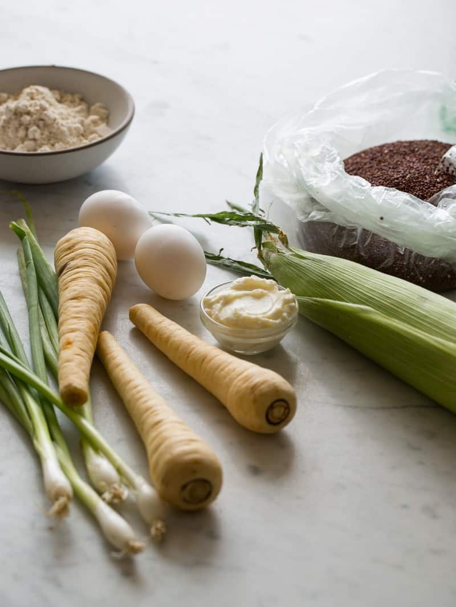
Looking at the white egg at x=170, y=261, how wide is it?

About 5.1 centimetres

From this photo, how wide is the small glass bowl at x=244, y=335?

About 5.9 centimetres

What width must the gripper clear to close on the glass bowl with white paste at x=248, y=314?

About 7.0 centimetres

